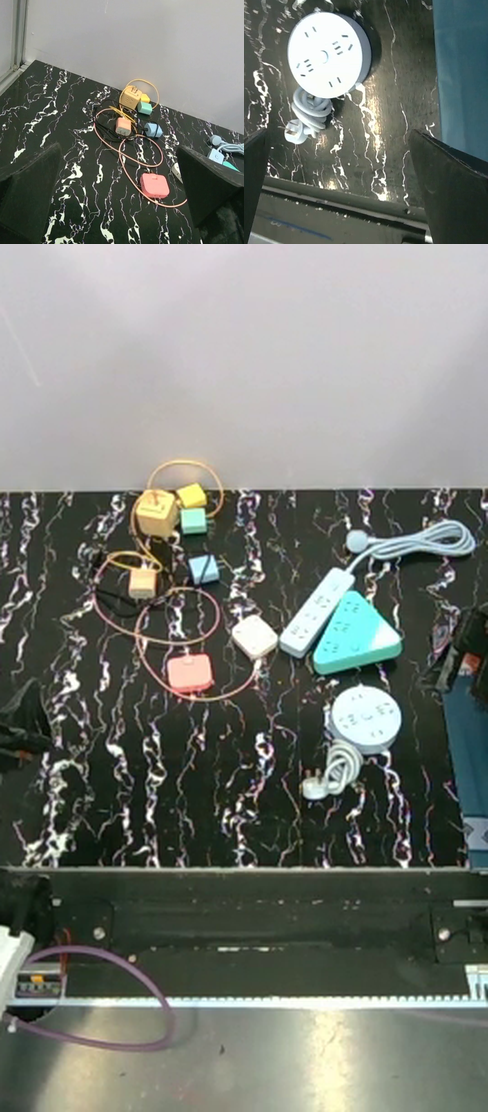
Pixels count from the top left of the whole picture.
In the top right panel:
how far to the round socket at pixel column 329, row 55 from the fingertips
Round it. Use a full sentence.

The separation between the fingertips and the round socket at pixel column 329, row 55 measures 0.15 m.

How far past the fingertips, in the pointing direction, is the pale grey plug at pixel column 295, row 133? Round it. Use a full sentence.

Along the gripper's pointing direction, the pale grey plug at pixel column 295, row 133 lies ahead of the fingertips by 0.10 m.

